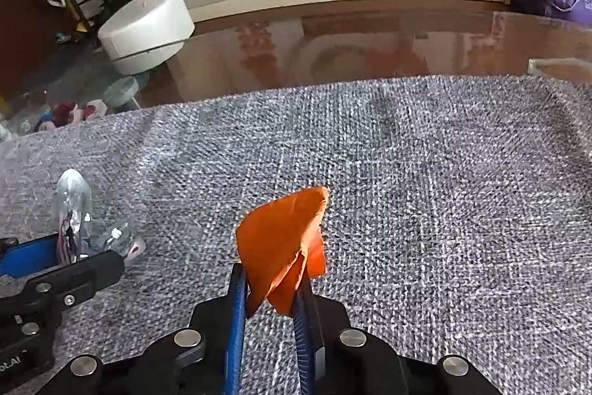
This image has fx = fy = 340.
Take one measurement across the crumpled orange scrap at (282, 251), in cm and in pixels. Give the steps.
True size ≈ 4.2 cm
Edge pixels: (282, 197), (282, 314)
Size in pixels = 314 − 197 = 117 px
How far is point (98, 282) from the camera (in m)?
0.141
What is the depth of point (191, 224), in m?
0.189
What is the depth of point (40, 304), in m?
0.105
